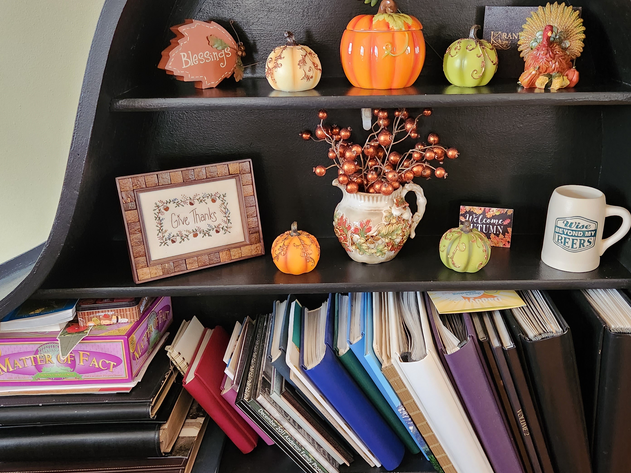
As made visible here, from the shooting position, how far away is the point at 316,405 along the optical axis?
112 cm

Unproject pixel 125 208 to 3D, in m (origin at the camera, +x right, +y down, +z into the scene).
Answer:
(-0.34, -0.05, 1.08)

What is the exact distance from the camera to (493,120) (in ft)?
3.84

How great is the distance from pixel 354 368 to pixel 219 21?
724mm

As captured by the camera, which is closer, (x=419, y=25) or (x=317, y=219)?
(x=419, y=25)

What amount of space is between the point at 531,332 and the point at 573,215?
9.1 inches

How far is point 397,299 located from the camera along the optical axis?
1.19 m

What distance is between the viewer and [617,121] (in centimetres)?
108

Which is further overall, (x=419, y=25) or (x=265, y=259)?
(x=265, y=259)

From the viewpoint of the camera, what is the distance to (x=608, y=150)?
44.8 inches

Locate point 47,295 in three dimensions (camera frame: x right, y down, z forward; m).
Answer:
(-0.48, 0.11, 1.08)

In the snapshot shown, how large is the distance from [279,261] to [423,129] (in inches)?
16.2

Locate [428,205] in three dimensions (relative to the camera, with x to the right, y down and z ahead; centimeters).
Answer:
(25, -7, 125)

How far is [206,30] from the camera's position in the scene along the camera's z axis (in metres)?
1.07

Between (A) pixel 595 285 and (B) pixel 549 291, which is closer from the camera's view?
(A) pixel 595 285

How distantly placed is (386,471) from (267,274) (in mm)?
486

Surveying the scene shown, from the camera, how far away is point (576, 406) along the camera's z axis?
1039mm

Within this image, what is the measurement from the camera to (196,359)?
48.0 inches

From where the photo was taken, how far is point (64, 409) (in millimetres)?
1111

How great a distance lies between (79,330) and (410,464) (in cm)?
72

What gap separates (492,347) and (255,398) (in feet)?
1.51
